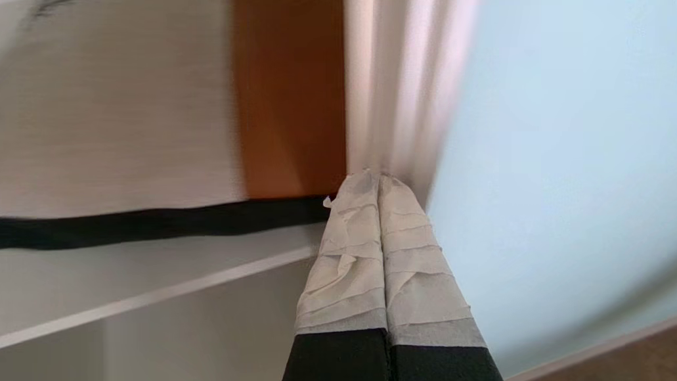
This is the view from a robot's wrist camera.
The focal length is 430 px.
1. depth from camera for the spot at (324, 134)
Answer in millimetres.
About 303 mm
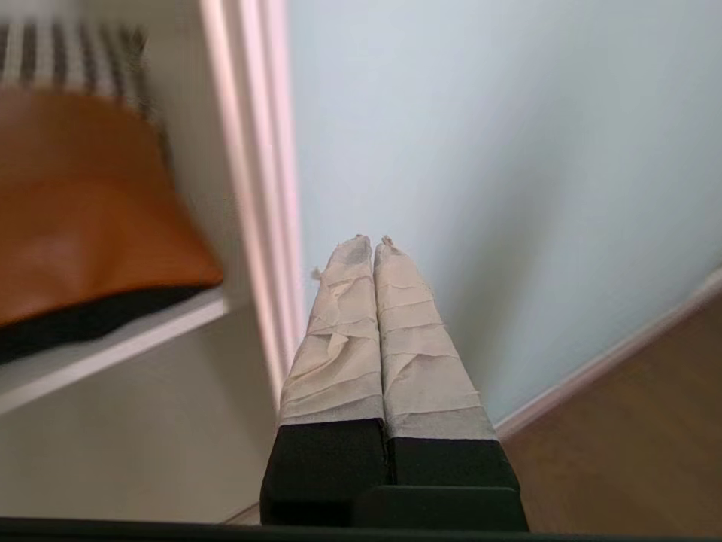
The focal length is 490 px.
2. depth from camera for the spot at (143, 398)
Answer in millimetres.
About 801 mm
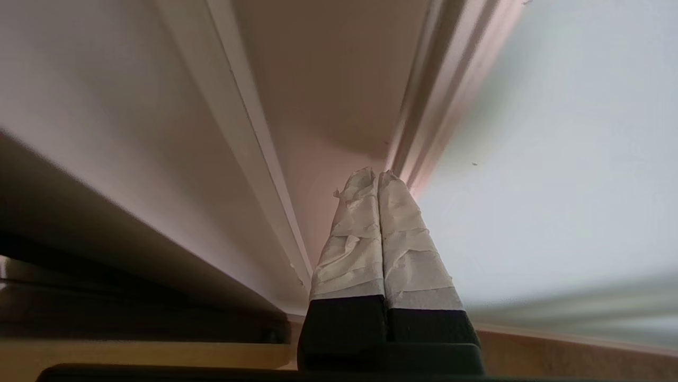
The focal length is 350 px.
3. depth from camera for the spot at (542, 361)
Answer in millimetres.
About 873 mm
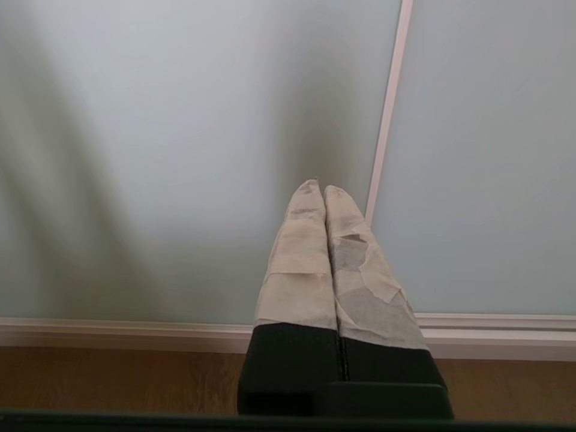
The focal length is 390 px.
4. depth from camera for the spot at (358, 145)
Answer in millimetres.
About 518 mm
